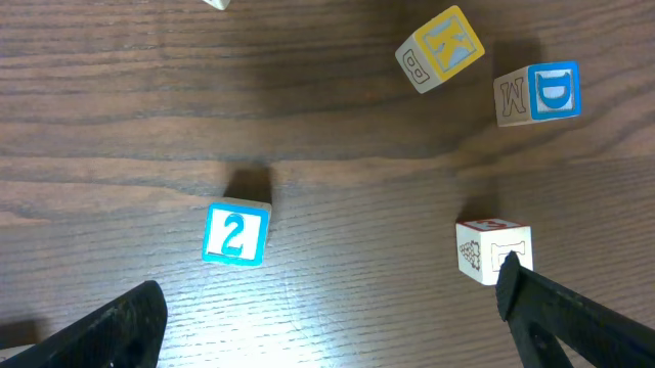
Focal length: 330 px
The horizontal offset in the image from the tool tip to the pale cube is 9.1 centimeters right.
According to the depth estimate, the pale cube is 17.9 centimeters from the camera.
